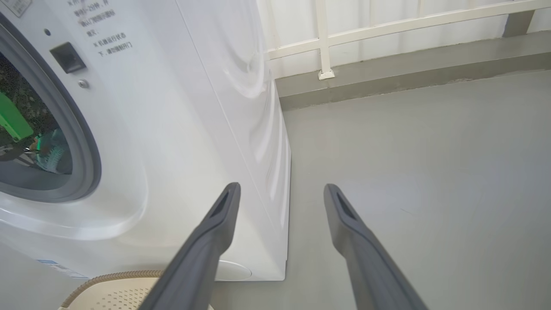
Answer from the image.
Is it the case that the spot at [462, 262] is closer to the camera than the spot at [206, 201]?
No.
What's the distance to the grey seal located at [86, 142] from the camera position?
231mm.
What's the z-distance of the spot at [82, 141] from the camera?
229mm.
